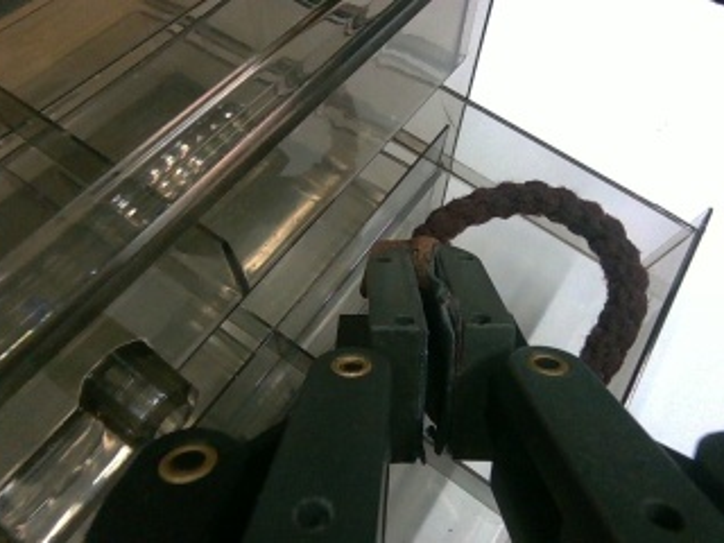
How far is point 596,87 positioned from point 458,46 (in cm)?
14.2

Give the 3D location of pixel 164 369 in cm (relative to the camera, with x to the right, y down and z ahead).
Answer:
(-2.8, 1.4, 7.0)

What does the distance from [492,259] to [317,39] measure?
0.118m

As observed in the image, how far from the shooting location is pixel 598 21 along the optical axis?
0.239 metres

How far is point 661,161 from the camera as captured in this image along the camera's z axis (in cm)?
19.7

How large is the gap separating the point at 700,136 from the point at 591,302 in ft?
0.328

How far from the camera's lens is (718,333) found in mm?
162

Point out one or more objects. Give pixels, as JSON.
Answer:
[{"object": "ring", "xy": [573, 256]}]

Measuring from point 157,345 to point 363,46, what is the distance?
0.055m

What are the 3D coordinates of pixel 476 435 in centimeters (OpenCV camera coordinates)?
(1.9, 2.7, 8.0)

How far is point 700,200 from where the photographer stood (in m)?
0.189

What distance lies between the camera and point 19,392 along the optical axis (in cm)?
5.7

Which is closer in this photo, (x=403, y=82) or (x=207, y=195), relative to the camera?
(x=207, y=195)

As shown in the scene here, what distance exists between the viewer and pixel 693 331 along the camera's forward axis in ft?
0.535

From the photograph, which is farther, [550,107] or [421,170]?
[550,107]

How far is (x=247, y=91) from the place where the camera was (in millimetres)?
68

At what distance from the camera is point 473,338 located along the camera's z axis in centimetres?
7.6
